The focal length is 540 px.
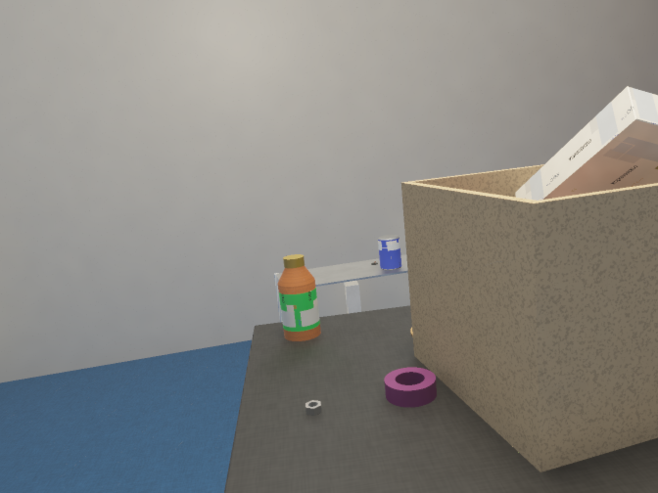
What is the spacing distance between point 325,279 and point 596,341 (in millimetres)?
1383

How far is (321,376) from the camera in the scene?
0.649 metres

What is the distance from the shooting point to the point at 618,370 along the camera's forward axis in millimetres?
430

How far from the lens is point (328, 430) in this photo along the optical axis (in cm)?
52.7

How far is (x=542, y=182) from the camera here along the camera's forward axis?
592 millimetres

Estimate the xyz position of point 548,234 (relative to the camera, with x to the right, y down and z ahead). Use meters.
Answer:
(0.163, -0.009, 0.391)

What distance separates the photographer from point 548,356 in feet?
1.346

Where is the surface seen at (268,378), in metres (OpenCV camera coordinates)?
(-0.073, 0.161, 0.661)

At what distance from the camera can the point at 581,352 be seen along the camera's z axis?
41.7 centimetres

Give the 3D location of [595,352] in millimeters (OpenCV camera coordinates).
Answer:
(213, 85, 421)

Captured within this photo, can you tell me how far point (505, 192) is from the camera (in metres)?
0.657

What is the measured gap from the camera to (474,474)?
0.435 metres

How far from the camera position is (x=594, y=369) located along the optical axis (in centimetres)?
42.4
